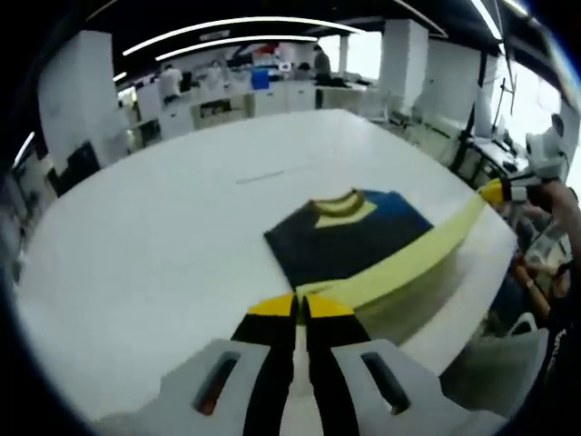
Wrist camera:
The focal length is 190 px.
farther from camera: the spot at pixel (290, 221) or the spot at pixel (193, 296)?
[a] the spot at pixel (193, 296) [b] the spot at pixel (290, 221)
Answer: b
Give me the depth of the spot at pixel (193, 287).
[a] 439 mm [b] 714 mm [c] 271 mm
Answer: c
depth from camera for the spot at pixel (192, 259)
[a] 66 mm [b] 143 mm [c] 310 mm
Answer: c
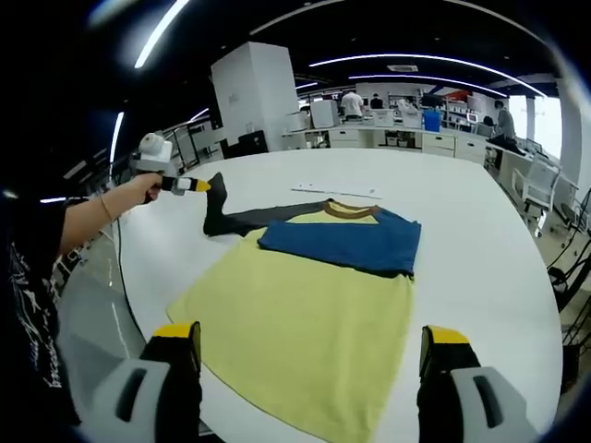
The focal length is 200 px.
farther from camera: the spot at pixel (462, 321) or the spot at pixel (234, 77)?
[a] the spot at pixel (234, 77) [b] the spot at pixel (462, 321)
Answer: a
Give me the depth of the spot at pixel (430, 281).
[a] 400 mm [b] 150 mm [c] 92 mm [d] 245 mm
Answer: d
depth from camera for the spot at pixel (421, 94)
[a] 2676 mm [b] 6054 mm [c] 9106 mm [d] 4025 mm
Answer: d
